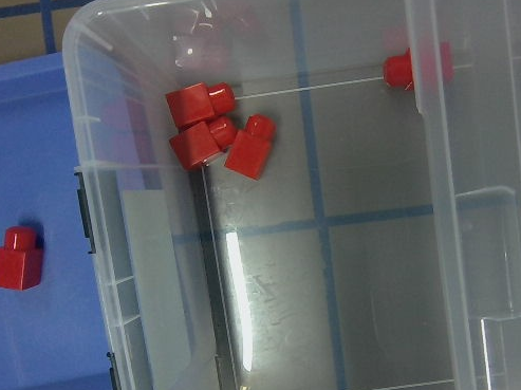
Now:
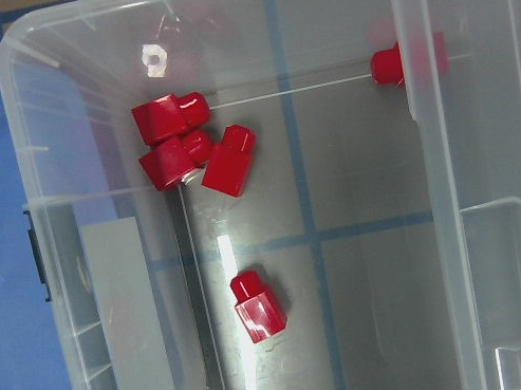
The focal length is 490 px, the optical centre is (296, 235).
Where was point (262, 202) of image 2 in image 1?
[277, 187]
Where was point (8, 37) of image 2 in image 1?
[75, 20]
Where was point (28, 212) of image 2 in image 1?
[79, 174]
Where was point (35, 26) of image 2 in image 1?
[99, 13]
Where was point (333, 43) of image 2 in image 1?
[351, 45]
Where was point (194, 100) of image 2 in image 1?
[222, 90]
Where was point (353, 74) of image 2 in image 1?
[367, 76]
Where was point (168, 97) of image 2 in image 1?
[199, 85]
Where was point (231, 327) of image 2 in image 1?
[242, 299]
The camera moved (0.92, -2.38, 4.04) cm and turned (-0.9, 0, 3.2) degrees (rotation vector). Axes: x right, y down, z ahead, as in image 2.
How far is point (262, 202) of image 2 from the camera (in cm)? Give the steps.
Match in image 1: (277, 187)
Lens distortion: small
Corrected for the turn = (277, 187) rotated by (0.9, 0, -3.2) degrees = (274, 180)
Disparity in y = 180 - 202 = -22 px
Pixels from centre = 180 - 235 = -55 px
Depth = (focal length * move down - pixels from centre * move ahead) / disparity = (490 * (-2.38) - (-55) * 4.04) / (-22) = (-1166.2 - (-222.2)) / (-22) = -944 / (-22) = 42.9 cm
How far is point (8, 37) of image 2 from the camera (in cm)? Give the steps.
Match in image 1: (75, 20)
Lens distortion: small
Corrected for the turn = (75, 20) rotated by (0.9, 0, -3.2) degrees = (62, 24)
Disparity in x = 62 - 8 = 54 px
Pixels from centre = 62 - 296 = -234 px
Depth = (focal length * move right - pixels from centre * move ahead) / disparity = (490 * 0.92 - (-234) * 4.04) / 54 = (450.8 - (-945.36)) / 54 = 1396.16 / 54 = 25.9 cm
